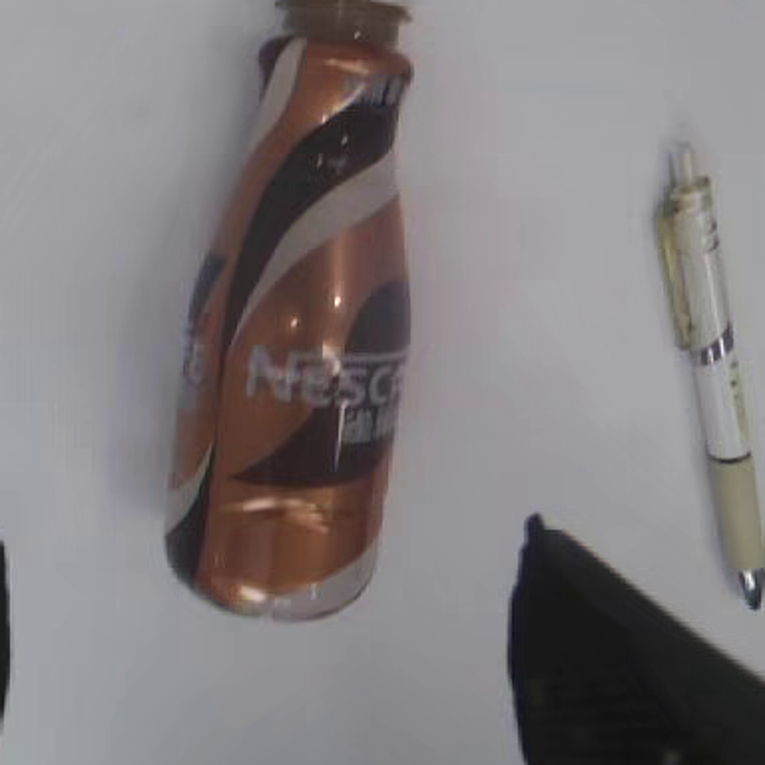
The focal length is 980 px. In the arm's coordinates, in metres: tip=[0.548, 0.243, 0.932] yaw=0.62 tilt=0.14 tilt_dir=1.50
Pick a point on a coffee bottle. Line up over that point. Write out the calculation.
Coffee bottle: at (301, 329)
Spot straight below the gripper: (211, 354)
Gap right in the picture ~ 0.020 m
Gap up in the picture ~ 0.008 m
Picture right, in the arm's axes = (cos(yaw), sin(yaw)) = (cos(0.62), sin(0.62)) = (0.814, 0.581)
Picture up, in the arm's axes = (-sin(yaw), cos(yaw)) = (-0.581, 0.814)
Move = gap right * picture right + gap up * picture up = 0.020 * (0.814, 0.581) + 0.008 * (-0.581, 0.814) = (0.012, 0.018) m
Goal = tip + move = (0.548, 0.243) + (0.012, 0.018) = (0.560, 0.261) m
Distance to move = sqrt(0.012**2 + 0.018**2) = 0.022 m
Lined up already (within 0.02 m)? 0.022 >= 0.02, so no
